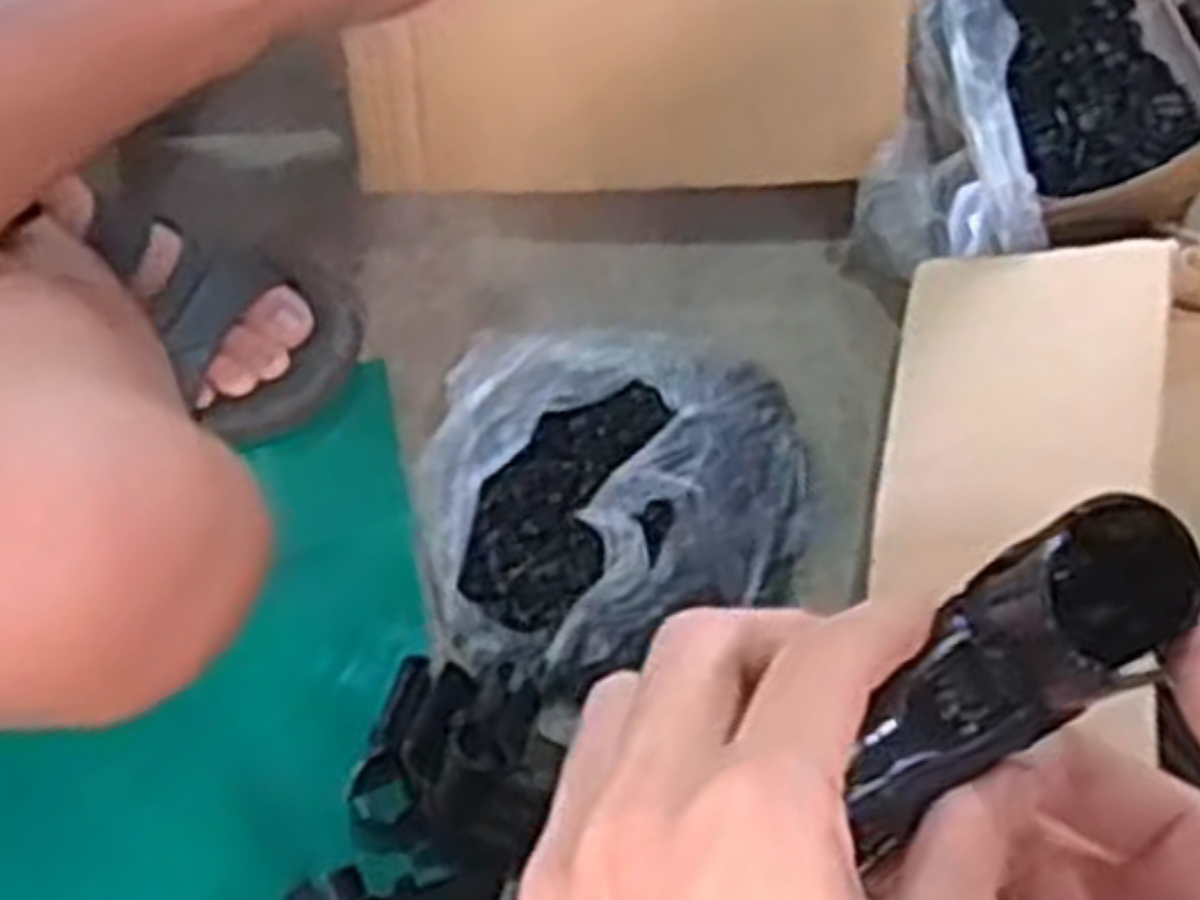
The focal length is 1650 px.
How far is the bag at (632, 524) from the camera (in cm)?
83.3
